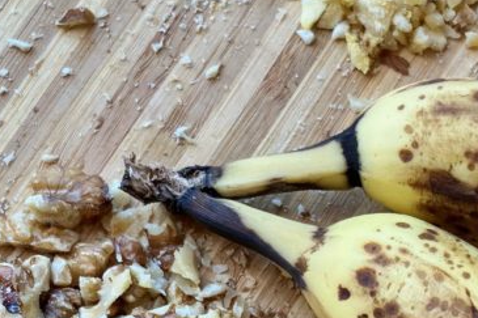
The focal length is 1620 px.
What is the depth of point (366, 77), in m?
0.391
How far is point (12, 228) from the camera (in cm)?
37.9
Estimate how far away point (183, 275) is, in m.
0.378
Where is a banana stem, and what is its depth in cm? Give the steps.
Position in the image: (225, 216)
Endpoints: (125, 169), (307, 254)
Apparent span = sqrt((307 - 125)^2 + (254 - 169)^2) = 201 px
Physical span: about 4.5 cm
Depth = focal length * physical span / apparent span = 1620 * 4.5 / 201 = 36.3 cm
